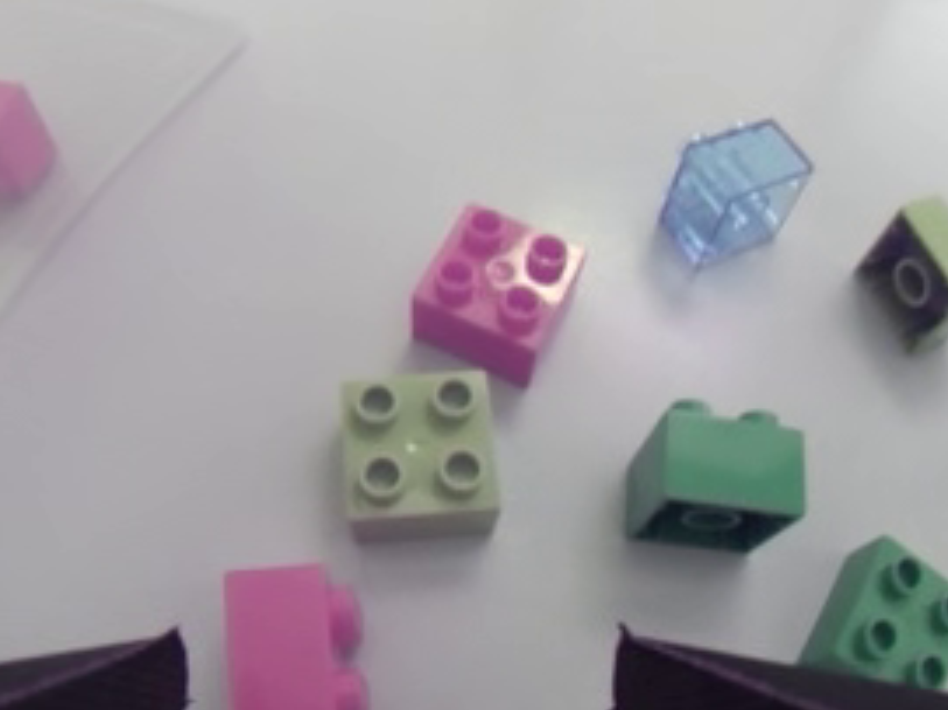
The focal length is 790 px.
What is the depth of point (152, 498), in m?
0.18
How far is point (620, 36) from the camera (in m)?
0.24
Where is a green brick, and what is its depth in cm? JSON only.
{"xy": [715, 477], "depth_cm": 14.7}
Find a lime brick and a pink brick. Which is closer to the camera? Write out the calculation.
Lime brick: at (418, 417), depth ≈ 16.7 cm
Pink brick: at (295, 613), depth ≈ 14.1 cm
Comparison: 14.1 < 16.7
Closer: pink brick
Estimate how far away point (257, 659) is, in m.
0.14
